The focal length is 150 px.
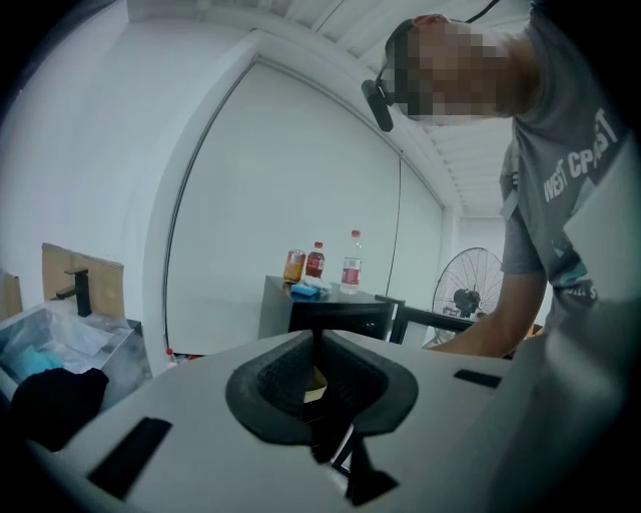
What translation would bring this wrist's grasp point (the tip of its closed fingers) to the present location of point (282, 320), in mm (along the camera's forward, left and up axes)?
(238, 98, -104)

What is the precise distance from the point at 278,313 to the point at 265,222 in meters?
0.599

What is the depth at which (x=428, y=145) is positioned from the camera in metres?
1.479

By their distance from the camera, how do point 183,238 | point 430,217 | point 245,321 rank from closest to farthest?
point 183,238 → point 245,321 → point 430,217

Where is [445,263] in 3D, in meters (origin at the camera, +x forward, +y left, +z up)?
(2.345, -2.343, -0.128)

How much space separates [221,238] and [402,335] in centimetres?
91.6

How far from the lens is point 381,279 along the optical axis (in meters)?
1.409

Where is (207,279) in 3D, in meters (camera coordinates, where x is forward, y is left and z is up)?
(0.686, 0.588, -0.121)

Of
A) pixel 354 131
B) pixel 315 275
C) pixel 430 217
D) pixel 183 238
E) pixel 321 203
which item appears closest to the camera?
pixel 315 275

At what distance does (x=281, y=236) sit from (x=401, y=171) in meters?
1.644

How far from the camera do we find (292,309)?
31.3cm

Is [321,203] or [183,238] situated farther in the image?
[321,203]

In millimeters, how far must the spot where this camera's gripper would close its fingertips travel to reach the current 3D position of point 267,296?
469

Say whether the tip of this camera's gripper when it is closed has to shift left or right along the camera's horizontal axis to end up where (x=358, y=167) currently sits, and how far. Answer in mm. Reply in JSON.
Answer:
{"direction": "right", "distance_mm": 324}

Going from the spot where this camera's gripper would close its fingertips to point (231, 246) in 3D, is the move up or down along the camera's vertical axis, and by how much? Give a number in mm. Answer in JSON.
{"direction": "up", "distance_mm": 103}

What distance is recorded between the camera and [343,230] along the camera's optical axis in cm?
112.2

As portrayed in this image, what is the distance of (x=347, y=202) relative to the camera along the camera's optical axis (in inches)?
44.39

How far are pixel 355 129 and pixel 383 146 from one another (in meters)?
0.423

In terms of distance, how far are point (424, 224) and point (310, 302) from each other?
2.280 meters

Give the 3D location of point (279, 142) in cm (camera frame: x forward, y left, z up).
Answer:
(82.7, 25.6, 73.5)

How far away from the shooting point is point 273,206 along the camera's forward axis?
0.848 meters

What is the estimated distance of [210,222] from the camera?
68.1 centimetres

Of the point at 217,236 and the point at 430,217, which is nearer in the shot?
the point at 217,236

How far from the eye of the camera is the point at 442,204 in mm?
2406

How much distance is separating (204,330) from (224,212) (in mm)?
659

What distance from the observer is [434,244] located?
7.241 feet

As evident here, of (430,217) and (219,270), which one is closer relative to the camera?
(219,270)
